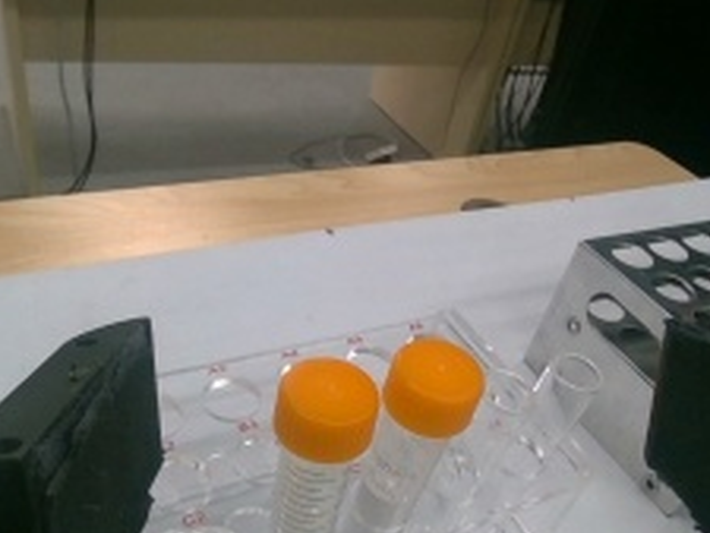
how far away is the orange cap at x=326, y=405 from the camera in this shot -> 13.5 centimetres or so.
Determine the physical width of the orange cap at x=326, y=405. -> Probably around 2.0 centimetres.
